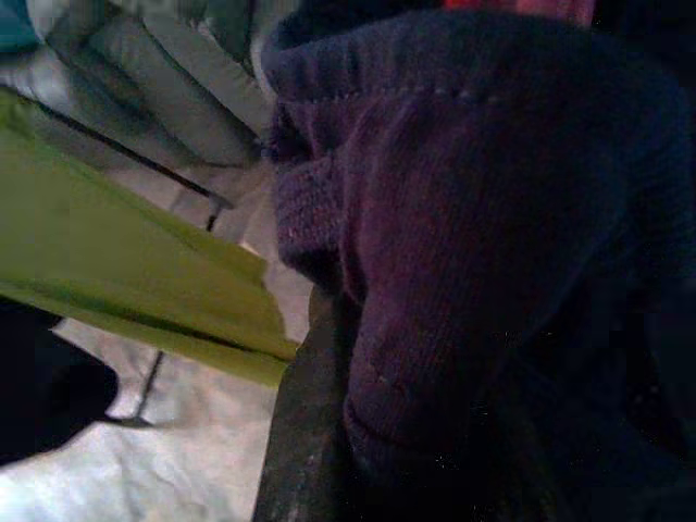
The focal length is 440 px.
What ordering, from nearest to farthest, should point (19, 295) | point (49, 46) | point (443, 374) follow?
point (443, 374) → point (19, 295) → point (49, 46)

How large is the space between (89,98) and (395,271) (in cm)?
98.0

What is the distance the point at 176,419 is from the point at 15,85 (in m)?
0.74

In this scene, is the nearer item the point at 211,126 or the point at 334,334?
the point at 334,334

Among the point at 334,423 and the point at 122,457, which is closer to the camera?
the point at 334,423

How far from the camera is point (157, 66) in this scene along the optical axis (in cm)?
76.4

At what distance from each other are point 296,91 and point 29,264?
1.125 feet

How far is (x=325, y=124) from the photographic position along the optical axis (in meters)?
0.07

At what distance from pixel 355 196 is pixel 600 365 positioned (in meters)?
0.06

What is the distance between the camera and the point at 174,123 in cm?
90.2

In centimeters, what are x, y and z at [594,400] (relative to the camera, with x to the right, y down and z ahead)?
(4.9, 2.9, 8.8)

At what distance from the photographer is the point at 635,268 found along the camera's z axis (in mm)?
69

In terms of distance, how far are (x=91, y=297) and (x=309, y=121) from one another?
341mm

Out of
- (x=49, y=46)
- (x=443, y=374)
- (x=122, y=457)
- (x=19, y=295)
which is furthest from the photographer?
(x=122, y=457)

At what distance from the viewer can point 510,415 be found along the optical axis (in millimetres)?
58

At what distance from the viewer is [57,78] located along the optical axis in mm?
811

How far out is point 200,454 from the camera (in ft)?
2.85

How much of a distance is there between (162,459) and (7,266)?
0.73 metres

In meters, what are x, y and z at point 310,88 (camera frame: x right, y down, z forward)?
(-0.006, -0.026, 0.067)

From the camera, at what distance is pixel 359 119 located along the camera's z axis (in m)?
0.06

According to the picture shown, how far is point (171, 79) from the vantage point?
783mm

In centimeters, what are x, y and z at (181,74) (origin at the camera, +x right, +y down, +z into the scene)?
(-29.9, -32.5, 76.9)

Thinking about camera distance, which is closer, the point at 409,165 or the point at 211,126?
the point at 409,165
